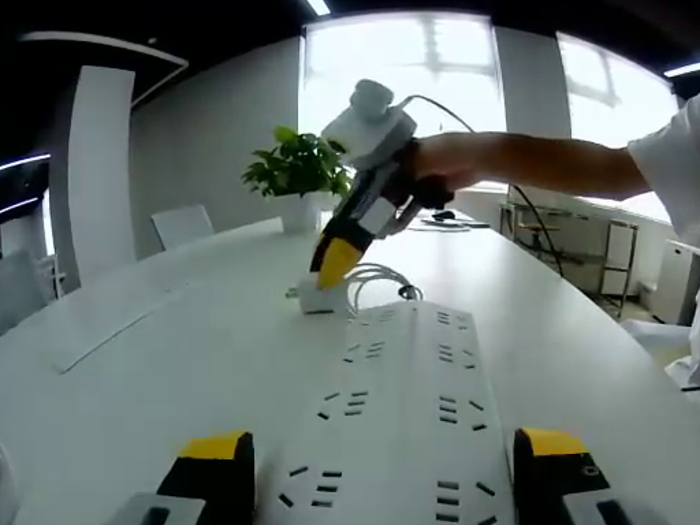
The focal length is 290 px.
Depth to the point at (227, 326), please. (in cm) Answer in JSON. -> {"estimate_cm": 27.7}
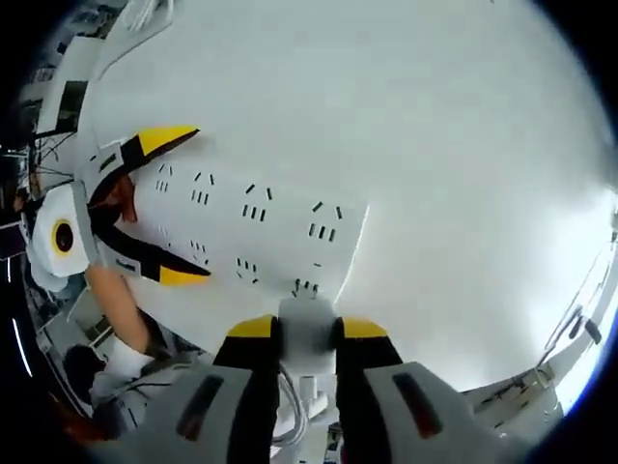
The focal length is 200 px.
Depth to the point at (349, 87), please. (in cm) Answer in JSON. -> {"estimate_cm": 12.0}
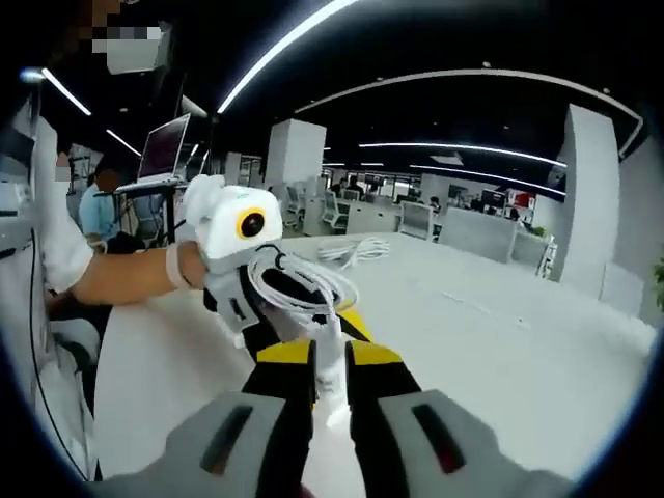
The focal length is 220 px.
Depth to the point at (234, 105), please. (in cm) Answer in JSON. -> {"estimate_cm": 384.9}
